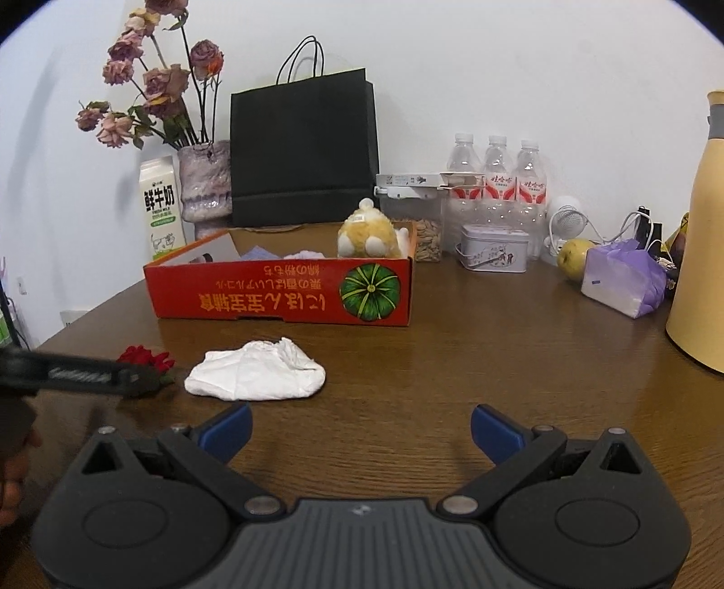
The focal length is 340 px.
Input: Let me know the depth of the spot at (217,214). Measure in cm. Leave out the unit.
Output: 54.9
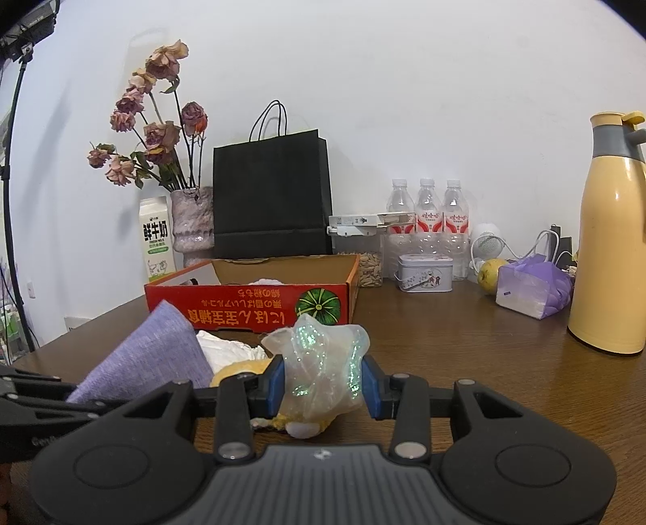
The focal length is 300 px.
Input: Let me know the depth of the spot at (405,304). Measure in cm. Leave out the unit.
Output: 49.5
